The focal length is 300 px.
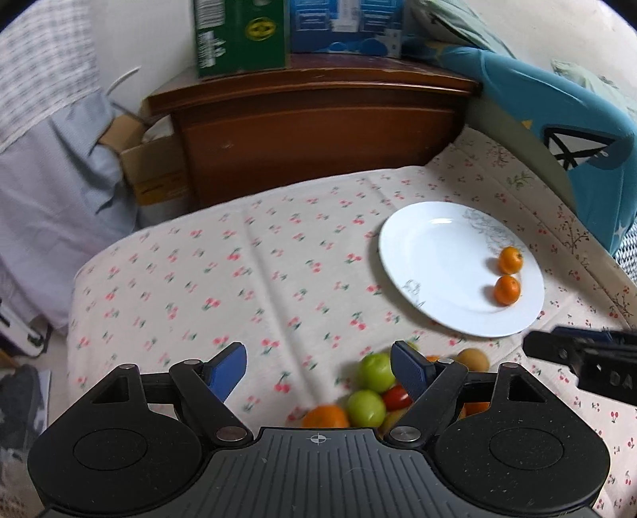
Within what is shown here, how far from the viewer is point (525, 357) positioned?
0.747ft

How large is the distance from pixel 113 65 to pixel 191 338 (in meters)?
0.74

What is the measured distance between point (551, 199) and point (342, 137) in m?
0.31

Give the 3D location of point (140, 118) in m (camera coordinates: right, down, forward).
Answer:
(-0.474, -0.415, 0.605)

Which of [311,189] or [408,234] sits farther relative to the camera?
[311,189]

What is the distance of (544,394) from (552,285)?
315mm

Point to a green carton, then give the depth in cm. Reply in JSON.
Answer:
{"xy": [243, 36], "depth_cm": 25.8}

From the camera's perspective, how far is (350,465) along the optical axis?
0.168 ft

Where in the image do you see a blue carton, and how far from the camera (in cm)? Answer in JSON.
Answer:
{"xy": [342, 28], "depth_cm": 44.4}

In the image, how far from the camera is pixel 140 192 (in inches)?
19.65

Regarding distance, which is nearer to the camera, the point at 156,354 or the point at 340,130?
the point at 156,354

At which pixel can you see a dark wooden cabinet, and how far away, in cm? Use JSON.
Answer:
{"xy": [311, 132], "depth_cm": 38.6}

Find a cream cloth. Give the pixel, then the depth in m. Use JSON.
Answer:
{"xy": [238, 279], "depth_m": 0.294}

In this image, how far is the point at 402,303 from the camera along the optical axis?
0.902ft

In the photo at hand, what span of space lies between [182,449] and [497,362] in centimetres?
26.4

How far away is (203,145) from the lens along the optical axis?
14.11 inches

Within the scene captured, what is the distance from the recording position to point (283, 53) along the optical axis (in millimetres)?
286

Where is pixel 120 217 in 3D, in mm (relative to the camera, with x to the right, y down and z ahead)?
(-405, -117, 498)

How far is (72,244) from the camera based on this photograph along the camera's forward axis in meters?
0.41

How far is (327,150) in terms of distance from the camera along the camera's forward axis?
1.361 ft
